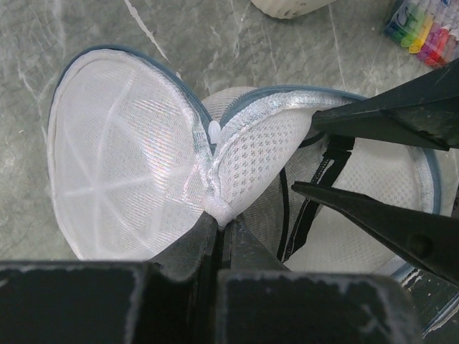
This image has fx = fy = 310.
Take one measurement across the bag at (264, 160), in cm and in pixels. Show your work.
True span ≈ 24.9 cm
Edge pixels: (47, 150), (436, 168)
Span in pixels = √((436 - 47)² + (168 - 150)²) = 389 px
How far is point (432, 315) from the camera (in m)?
0.353
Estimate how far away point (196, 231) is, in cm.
10.5
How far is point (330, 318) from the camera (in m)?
0.031
